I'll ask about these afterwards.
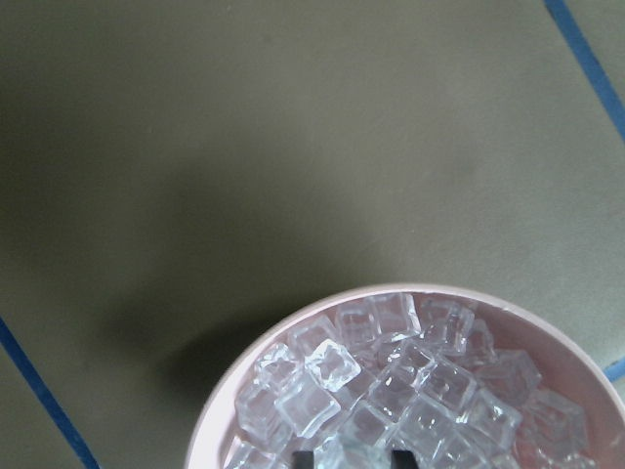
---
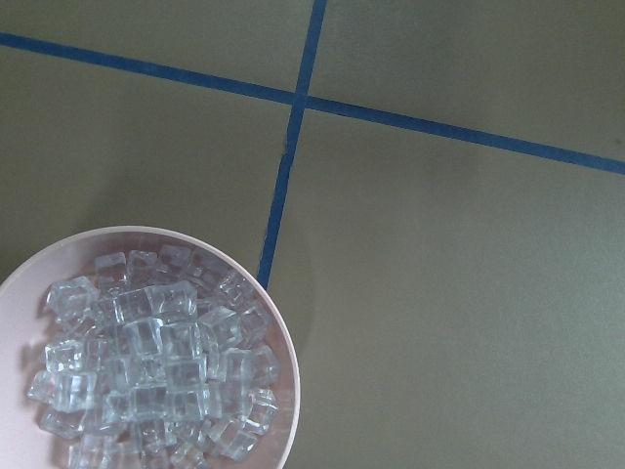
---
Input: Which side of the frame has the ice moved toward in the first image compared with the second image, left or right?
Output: right
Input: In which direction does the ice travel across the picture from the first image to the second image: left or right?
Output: left
